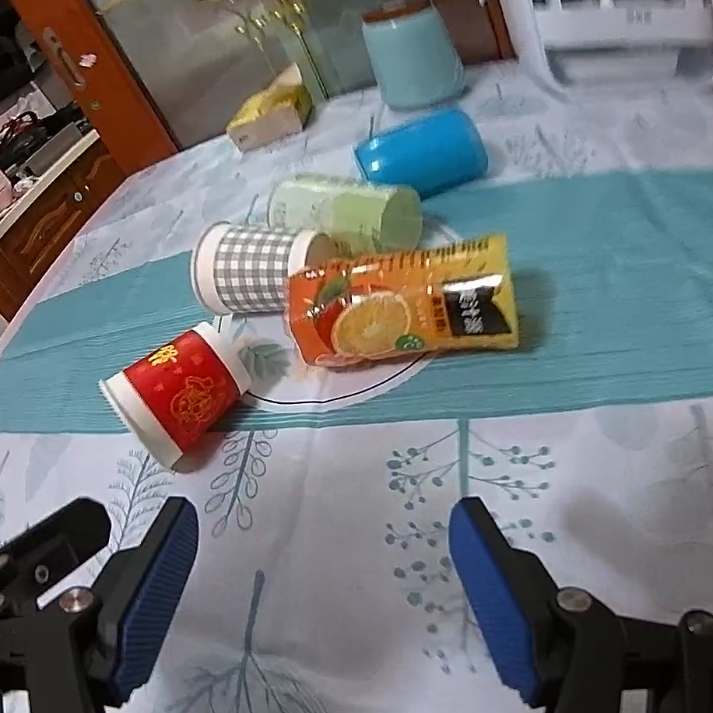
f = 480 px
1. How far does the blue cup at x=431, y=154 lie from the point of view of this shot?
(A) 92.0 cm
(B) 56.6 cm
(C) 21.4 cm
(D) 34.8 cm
D
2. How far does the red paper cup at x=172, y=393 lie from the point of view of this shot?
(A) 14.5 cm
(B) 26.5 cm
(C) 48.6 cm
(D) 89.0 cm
B
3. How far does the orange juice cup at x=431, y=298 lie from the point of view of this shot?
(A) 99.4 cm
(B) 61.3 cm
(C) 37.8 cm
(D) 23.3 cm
D
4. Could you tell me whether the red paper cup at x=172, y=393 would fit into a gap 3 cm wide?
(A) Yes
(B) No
B
